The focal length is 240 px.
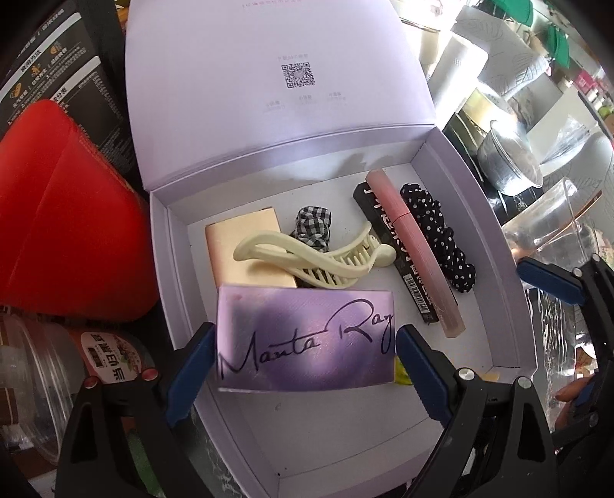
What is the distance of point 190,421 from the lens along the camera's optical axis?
0.438 ft

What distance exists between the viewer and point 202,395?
9.8cm

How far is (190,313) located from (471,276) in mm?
203

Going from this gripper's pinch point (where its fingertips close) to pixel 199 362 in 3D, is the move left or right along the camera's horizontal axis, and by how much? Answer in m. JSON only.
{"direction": "left", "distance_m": 0.044}

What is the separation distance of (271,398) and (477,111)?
437 millimetres

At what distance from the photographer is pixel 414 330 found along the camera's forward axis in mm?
100

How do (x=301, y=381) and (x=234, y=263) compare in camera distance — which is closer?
(x=301, y=381)

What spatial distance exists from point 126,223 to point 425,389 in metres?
0.167

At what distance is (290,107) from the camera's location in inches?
4.83

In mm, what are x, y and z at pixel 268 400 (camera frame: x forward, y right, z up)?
(141, -26, -98)

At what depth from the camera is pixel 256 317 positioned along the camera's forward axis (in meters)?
0.102

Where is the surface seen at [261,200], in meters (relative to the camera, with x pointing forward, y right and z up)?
(0.178, -0.035, 0.046)

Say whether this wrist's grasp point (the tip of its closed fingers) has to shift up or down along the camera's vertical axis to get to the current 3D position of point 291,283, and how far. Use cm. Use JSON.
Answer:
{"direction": "up", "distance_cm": 2.2}

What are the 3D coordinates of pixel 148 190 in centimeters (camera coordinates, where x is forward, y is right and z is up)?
(11.6, -9.6, 4.2)

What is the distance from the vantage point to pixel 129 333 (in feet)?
0.470

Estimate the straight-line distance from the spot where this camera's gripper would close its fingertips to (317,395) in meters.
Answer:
0.062

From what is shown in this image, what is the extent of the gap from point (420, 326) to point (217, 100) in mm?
210

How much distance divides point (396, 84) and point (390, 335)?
0.173 meters

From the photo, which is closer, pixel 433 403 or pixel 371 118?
pixel 433 403

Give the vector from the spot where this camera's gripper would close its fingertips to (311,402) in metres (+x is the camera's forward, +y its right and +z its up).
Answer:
(0.012, 0.004, -0.065)

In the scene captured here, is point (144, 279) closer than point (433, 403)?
No

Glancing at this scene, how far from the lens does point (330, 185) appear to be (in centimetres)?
18.6

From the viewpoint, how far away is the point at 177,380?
0.217ft

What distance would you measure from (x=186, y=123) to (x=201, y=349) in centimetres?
12.4

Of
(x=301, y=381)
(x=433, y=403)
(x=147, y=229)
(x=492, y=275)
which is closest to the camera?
(x=433, y=403)

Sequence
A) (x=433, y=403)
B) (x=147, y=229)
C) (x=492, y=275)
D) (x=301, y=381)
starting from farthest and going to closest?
(x=492, y=275) > (x=147, y=229) > (x=301, y=381) > (x=433, y=403)

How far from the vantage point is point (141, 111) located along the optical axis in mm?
98
